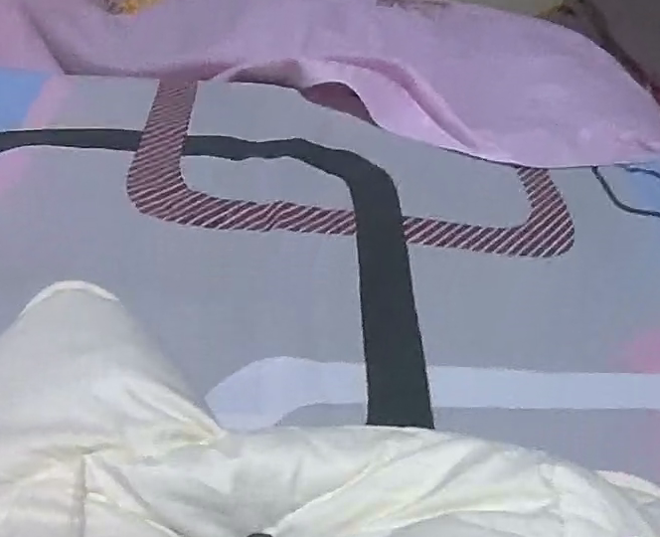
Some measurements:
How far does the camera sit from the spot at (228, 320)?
0.301 meters
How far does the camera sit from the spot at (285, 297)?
0.318 meters
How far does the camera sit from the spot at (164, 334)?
0.288 meters
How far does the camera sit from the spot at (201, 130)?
0.421 meters
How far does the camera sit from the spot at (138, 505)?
0.147 meters
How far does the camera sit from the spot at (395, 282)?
0.340 meters
